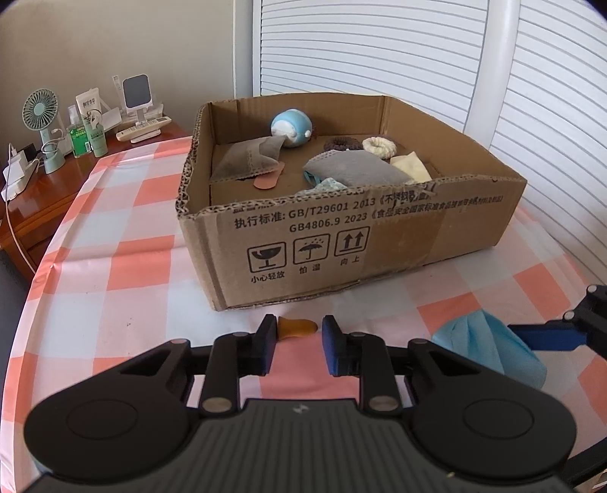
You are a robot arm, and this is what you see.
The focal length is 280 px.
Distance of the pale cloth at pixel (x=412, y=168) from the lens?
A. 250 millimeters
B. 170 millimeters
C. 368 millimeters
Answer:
A
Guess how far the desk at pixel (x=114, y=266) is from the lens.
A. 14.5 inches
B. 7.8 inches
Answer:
B
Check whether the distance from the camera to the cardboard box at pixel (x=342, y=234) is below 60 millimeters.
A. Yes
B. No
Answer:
B
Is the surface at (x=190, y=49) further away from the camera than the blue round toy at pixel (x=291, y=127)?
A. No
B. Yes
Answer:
B
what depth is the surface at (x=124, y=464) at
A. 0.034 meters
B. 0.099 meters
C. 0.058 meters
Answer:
A
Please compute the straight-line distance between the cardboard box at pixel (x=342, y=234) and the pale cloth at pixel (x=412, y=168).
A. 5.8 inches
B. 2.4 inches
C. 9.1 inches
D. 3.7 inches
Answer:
A
